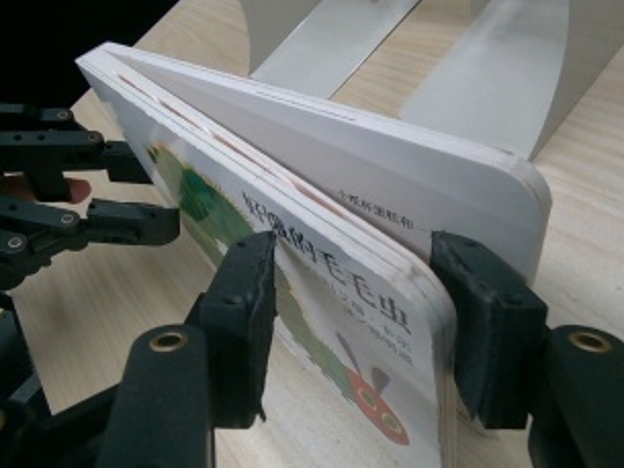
distance camera to the surface at [489, 319]: 7.0 cm.
the surface at [238, 180]-to-surface at [301, 45] depth gap: 22.6 cm.
closer to viewer the surface at [191, 444] vs the surface at [273, 48]: The surface at [191, 444].
the surface at [518, 305] distance to camera: 6.8 cm.
